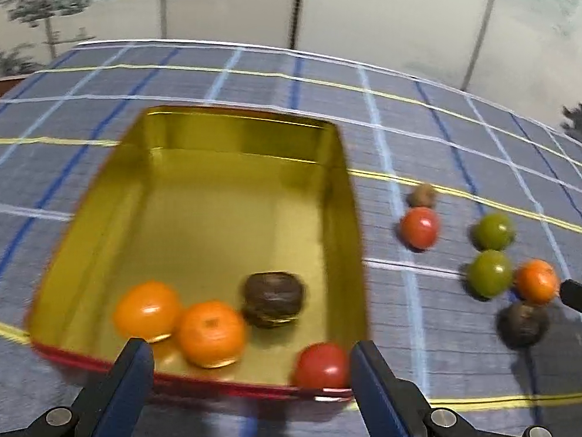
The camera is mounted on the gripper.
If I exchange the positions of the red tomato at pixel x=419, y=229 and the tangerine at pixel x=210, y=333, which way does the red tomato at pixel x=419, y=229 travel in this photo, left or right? left
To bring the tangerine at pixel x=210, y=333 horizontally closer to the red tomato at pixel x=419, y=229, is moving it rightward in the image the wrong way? no
